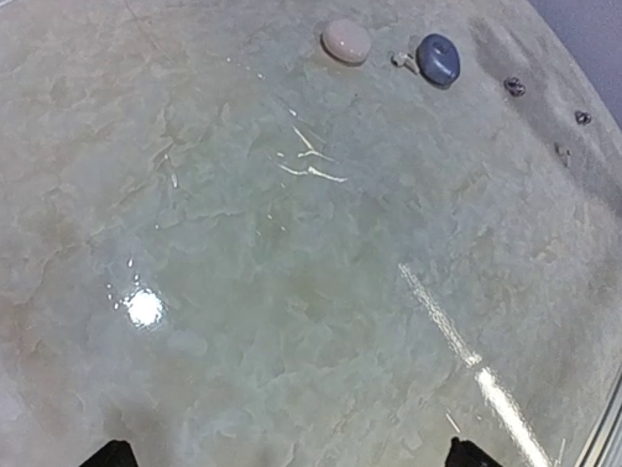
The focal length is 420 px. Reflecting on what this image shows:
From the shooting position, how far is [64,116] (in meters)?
0.264

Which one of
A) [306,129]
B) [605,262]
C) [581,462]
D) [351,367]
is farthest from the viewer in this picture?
[605,262]

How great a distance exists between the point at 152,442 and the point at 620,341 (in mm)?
557

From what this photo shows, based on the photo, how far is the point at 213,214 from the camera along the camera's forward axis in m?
0.287

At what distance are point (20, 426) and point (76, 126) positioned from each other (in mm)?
209

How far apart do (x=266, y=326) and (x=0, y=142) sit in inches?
9.21

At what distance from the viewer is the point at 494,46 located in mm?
510

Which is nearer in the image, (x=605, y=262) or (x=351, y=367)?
(x=351, y=367)

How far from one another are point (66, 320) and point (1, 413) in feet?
0.248

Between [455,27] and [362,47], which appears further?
[455,27]

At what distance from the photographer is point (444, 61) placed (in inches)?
16.21

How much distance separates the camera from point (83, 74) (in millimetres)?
278

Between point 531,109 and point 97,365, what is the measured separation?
22.16 inches

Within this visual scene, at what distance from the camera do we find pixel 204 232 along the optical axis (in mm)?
280

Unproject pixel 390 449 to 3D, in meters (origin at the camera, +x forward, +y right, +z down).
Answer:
(0.284, 0.061, 0.161)

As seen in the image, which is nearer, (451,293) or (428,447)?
(428,447)

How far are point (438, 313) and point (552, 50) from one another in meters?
0.560

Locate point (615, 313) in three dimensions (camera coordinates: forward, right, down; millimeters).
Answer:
(454, 407, 100)

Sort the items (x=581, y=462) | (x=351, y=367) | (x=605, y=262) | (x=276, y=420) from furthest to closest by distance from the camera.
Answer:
(x=605, y=262) > (x=581, y=462) > (x=351, y=367) > (x=276, y=420)

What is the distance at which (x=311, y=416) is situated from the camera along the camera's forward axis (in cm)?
27.0

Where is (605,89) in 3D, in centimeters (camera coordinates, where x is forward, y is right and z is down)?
(65.9, 58.0, -28.7)

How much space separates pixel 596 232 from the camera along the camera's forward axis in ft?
1.582

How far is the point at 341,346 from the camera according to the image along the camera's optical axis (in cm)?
29.4
